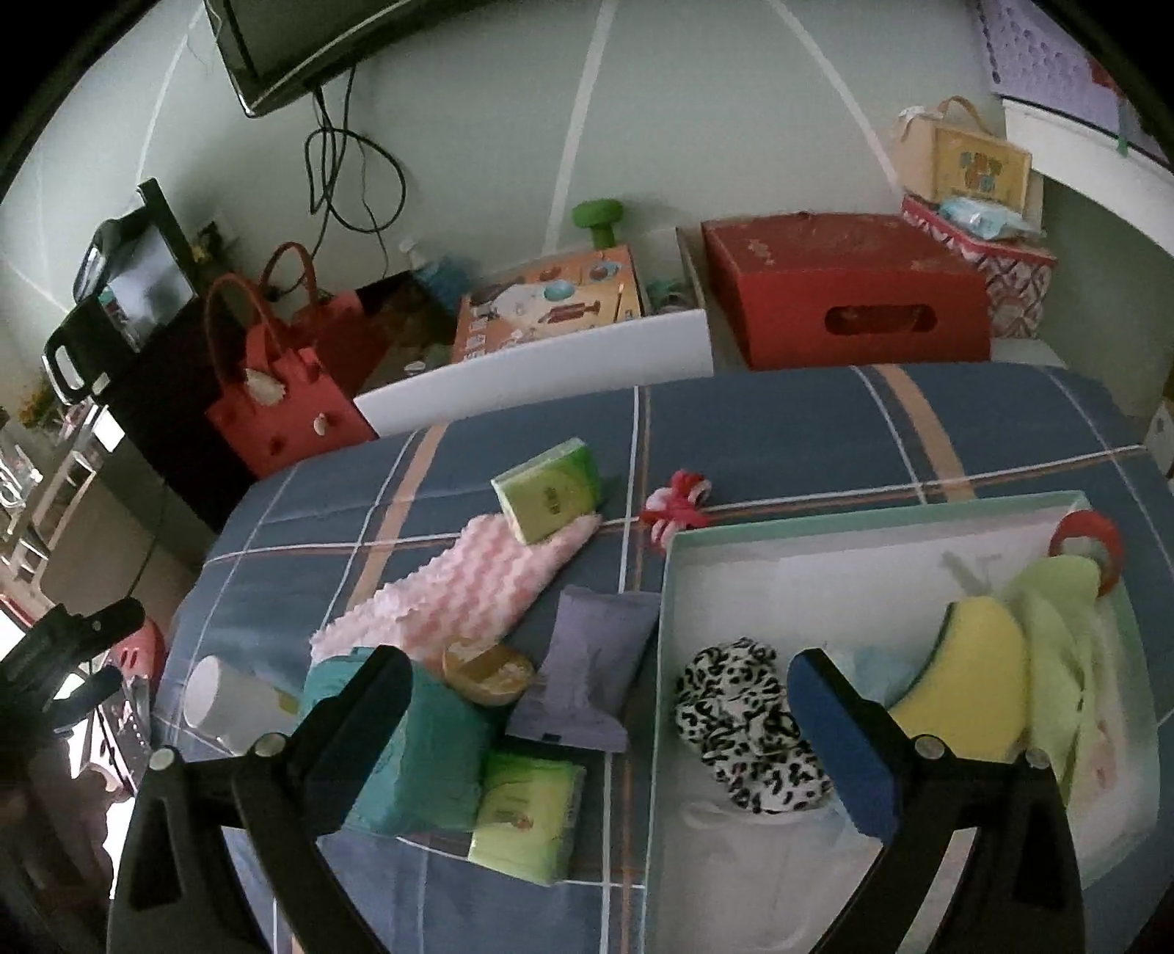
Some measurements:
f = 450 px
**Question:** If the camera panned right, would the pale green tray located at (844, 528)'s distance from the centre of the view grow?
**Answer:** no

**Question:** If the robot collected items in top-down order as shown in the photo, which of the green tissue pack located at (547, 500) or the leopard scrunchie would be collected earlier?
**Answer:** the green tissue pack

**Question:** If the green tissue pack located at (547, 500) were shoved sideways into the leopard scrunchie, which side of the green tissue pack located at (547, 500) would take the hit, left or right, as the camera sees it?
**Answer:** right

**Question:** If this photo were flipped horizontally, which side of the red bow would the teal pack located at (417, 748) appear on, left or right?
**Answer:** right

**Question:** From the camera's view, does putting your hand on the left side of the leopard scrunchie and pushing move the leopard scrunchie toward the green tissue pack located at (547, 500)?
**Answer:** no

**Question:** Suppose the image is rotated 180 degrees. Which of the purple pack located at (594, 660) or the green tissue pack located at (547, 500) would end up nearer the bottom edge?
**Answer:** the green tissue pack

